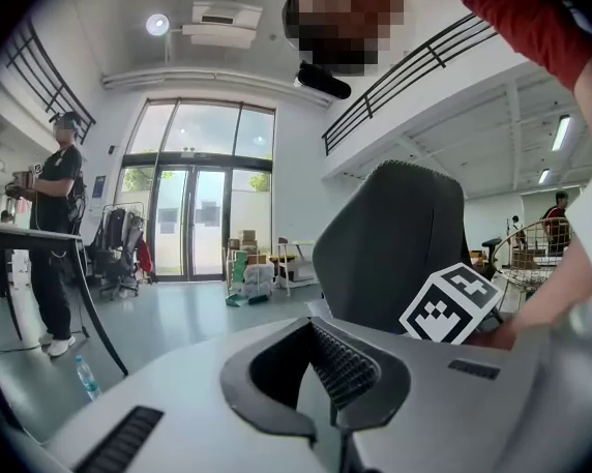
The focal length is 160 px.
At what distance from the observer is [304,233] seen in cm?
344.1

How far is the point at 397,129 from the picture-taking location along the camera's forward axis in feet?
5.867

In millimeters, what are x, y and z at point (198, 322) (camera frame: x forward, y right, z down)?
(1254, -937, 804)

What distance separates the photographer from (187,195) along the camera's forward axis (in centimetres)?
286.9

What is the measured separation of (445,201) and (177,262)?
3.712 meters

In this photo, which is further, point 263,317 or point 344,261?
point 263,317

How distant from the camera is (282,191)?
10.867 feet

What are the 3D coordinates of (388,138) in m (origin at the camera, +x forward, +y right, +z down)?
(2.005, 1.437, -1.576)

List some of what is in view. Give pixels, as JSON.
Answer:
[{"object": "table", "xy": [17, 236]}]

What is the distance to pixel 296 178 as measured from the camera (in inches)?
135.32

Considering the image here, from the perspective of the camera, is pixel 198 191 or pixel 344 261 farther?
pixel 198 191

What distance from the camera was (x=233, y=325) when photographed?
4.138ft

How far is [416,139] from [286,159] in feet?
8.920

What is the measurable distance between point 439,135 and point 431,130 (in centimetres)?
23.6

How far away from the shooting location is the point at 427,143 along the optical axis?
216.3 cm

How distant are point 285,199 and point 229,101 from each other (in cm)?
304.8

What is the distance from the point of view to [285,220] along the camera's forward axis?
330.7cm
